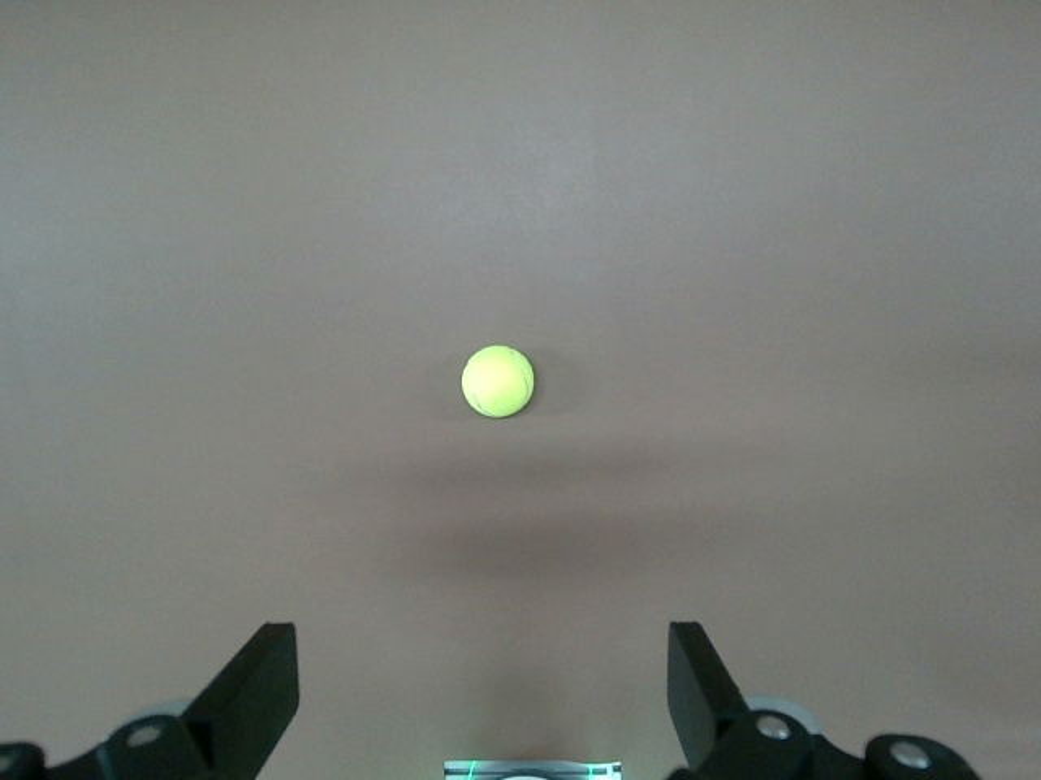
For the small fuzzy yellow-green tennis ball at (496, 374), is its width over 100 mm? no
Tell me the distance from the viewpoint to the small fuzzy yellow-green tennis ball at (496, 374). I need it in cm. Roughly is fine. Close to 57 cm.
